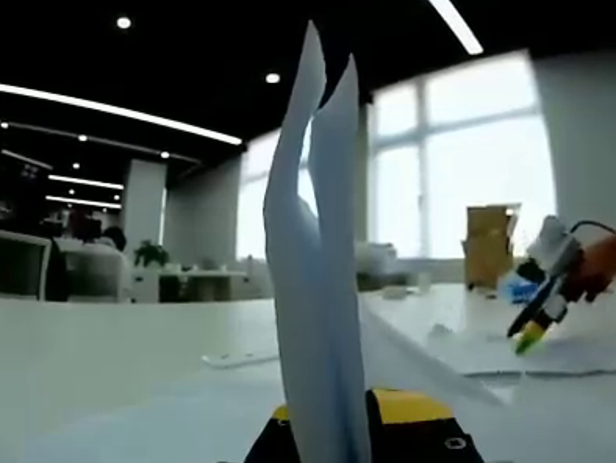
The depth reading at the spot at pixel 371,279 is 2.58m.
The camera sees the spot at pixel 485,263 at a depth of 1.52m.
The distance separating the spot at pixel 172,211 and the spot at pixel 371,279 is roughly 5.61m.
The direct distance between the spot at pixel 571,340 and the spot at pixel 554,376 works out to 0.20m.
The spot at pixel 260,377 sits 0.34m from the camera.
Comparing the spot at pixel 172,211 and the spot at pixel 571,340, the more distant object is the spot at pixel 172,211.
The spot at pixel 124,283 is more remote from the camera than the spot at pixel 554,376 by 1.80m.
